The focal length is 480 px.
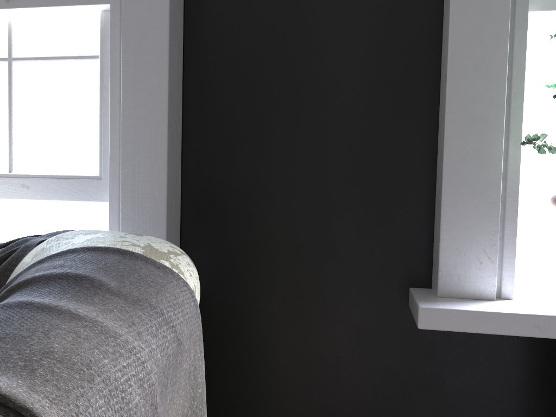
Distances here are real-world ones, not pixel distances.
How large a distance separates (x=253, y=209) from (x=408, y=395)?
87cm

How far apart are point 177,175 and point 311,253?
577 millimetres

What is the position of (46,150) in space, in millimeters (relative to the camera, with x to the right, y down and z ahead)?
(-914, -268, 1900)

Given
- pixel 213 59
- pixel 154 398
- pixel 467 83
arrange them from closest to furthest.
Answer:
pixel 154 398 < pixel 467 83 < pixel 213 59

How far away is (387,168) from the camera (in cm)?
170

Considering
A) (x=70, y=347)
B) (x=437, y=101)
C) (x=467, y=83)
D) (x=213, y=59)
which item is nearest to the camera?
(x=70, y=347)

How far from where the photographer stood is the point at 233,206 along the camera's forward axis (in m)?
1.81

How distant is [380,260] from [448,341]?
37 centimetres

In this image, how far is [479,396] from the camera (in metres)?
1.68

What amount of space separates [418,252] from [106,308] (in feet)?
4.17

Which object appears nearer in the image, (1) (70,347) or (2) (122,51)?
(1) (70,347)

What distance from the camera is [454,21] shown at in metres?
1.51

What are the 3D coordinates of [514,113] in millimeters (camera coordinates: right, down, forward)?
(746, -329, 1518)

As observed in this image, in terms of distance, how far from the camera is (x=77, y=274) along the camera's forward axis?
72 centimetres

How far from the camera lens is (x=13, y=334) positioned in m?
0.57

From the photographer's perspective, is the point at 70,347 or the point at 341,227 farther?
the point at 341,227

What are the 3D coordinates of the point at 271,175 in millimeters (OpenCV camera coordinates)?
(-23, -157, 1775)

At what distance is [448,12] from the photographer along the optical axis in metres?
1.54

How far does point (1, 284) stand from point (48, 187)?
0.85 metres

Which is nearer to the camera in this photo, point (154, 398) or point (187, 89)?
point (154, 398)

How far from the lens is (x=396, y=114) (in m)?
1.69

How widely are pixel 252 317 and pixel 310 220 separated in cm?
43

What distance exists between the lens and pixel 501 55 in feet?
4.89
